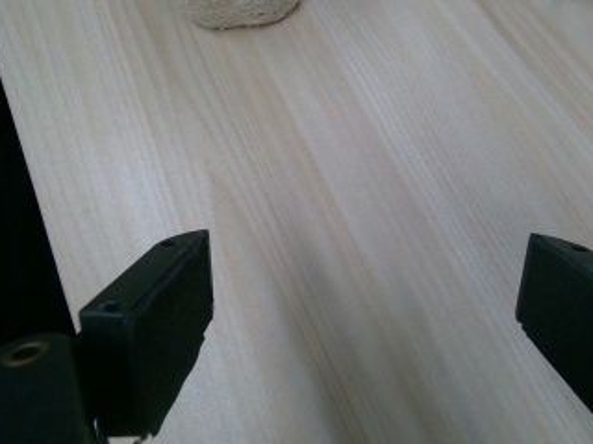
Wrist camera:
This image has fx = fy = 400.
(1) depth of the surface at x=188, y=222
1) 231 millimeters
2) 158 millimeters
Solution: 2)
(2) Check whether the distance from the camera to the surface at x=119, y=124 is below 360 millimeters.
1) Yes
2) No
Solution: 1)
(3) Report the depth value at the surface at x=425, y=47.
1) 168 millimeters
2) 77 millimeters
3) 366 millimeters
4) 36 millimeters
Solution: 1)
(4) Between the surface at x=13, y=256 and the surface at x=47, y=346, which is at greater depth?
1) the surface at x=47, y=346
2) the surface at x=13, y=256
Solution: 2)
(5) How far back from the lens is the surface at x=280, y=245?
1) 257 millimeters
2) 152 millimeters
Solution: 2)
